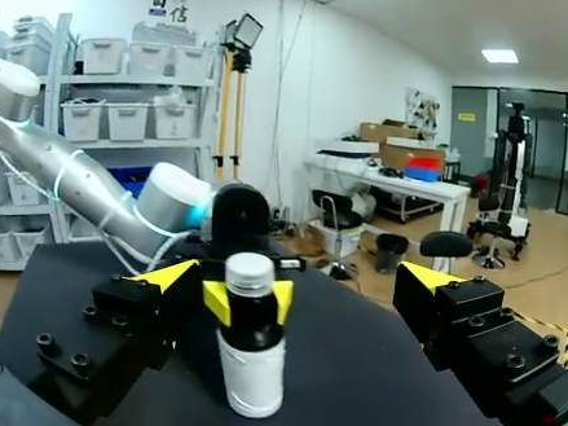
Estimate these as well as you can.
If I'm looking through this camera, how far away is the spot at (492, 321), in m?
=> Around 0.059 metres.
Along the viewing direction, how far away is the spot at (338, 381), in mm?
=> Around 321 millimetres.
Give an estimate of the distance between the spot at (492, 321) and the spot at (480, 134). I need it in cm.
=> Around 494.5 centimetres.
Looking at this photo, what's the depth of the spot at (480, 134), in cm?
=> Around 356.7 centimetres.
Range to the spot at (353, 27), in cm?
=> Around 243.0 centimetres.
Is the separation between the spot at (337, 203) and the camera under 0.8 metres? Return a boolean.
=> False
